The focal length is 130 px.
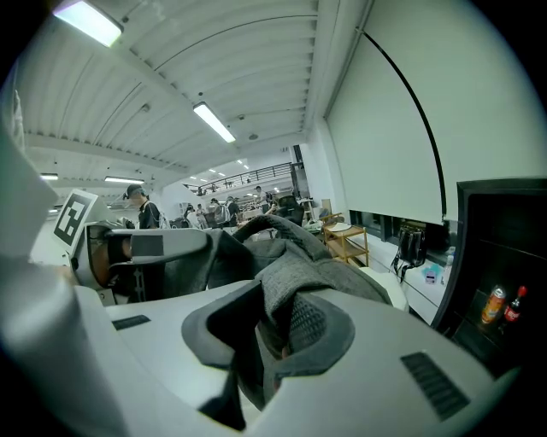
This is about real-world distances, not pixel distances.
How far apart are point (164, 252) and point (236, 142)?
3650 mm

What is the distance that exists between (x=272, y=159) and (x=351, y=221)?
4100 millimetres

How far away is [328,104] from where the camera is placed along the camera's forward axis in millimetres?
1686

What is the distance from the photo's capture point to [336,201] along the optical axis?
7.206ft

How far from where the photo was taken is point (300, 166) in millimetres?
5003

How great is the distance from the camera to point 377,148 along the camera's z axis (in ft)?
3.45

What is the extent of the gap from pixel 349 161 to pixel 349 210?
34.32 inches

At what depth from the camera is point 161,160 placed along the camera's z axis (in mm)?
2647

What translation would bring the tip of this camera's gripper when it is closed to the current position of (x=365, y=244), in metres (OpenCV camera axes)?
(0.896, 0.232, 0.962)

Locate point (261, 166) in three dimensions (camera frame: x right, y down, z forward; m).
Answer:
(-0.463, -2.008, 5.226)

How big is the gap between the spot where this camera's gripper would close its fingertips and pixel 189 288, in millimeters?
86

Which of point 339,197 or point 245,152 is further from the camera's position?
point 245,152

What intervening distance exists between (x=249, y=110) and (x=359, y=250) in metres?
2.74

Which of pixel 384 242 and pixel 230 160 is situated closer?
pixel 384 242

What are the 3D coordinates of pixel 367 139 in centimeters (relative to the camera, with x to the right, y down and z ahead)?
(108.5, -86.3, 116.5)

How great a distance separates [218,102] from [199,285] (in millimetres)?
2478

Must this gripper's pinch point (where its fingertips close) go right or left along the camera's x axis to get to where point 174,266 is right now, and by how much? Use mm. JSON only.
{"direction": "left", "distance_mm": 99}

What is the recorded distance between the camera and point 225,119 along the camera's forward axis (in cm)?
203.2

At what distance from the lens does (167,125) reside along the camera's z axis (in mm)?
1631

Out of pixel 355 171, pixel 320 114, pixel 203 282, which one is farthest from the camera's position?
pixel 320 114

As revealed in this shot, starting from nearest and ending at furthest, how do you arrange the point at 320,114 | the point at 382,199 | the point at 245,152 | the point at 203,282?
the point at 203,282 → the point at 382,199 → the point at 320,114 → the point at 245,152

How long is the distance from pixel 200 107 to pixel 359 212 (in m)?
2.97

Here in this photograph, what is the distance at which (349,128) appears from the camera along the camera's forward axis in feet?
4.71

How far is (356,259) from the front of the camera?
1.55 meters

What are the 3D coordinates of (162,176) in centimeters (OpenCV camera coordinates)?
(-349.9, -123.6, 334.0)

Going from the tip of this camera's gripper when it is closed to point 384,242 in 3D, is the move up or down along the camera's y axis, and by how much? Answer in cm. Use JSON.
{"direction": "down", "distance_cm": 28.9}

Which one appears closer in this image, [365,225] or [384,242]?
[384,242]
